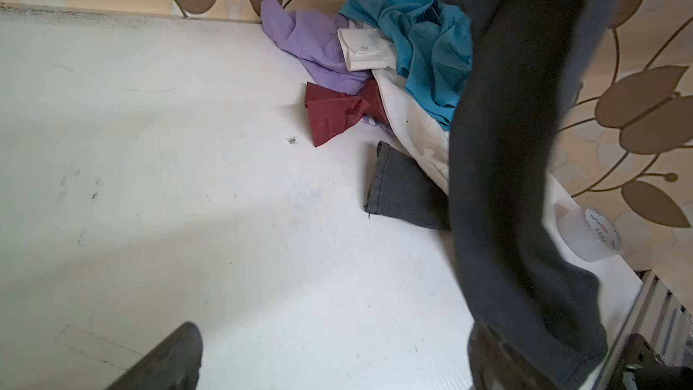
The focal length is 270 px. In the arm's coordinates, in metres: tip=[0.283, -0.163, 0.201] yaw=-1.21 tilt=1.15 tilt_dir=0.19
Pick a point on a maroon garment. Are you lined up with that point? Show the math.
Maroon garment: pixel (335, 109)
Spot straight below the gripper: (256, 378)
Gap right in the picture ≈ 0.066 m
Gap up in the picture ≈ 0.339 m
Picture right, in the arm's axes = (cos(yaw), sin(yaw)) = (cos(-1.21), sin(-1.21)) = (0.353, -0.936)
Picture up, in the arm's axes = (-sin(yaw), cos(yaw)) = (0.936, 0.353)
Move = gap right × picture right + gap up × picture up = 0.066 × (0.353, -0.936) + 0.339 × (0.936, 0.353) = (0.341, 0.058) m
New position = tip + move = (0.283, -0.163) + (0.341, 0.058) = (0.624, -0.105) m
Length of the move = √(0.341² + 0.058²) = 0.346 m
Lined up (within 0.02 m)? 0.346 ≥ 0.02, so no
